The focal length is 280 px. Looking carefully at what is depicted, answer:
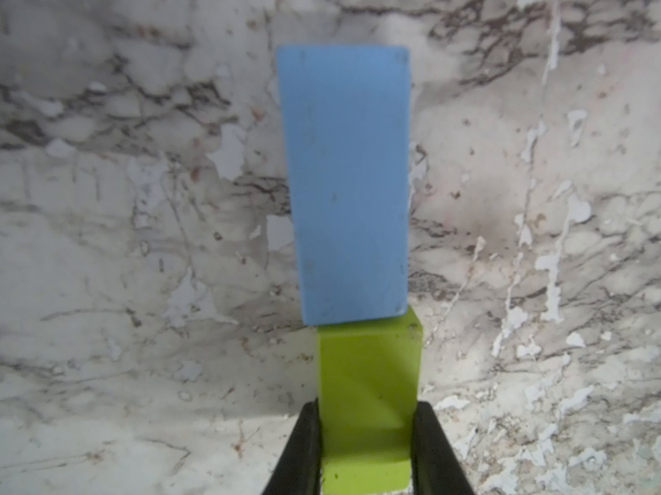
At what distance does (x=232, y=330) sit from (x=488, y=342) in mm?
89

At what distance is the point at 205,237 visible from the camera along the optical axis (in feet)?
0.277

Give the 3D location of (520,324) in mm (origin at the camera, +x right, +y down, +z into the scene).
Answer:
(70, 26, 96)

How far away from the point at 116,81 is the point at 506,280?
0.399 ft

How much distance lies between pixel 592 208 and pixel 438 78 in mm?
66

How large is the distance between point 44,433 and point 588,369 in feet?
0.644

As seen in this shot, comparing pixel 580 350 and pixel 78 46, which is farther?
pixel 580 350

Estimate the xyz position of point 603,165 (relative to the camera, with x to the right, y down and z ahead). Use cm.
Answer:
(8.8, -2.5, 8.2)

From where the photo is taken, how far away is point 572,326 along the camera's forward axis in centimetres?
9.8

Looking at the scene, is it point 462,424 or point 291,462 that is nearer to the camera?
point 291,462

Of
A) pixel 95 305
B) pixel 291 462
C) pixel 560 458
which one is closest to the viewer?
pixel 291 462

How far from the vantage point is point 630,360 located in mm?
104

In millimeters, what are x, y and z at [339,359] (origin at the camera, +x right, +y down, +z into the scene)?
(3, 28, 75)

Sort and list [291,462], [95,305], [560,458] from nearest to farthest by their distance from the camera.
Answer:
[291,462] < [95,305] < [560,458]

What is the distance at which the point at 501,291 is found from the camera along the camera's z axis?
0.303ft

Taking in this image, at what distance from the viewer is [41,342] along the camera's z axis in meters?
0.091

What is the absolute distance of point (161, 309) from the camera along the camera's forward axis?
9.0 centimetres

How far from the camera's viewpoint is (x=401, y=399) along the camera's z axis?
0.078 meters

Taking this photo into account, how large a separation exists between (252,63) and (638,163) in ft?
0.396

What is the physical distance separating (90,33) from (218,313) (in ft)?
0.230

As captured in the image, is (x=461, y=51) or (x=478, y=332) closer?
(x=461, y=51)

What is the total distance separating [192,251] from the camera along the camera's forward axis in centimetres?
8.5

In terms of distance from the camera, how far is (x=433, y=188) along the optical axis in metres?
0.083
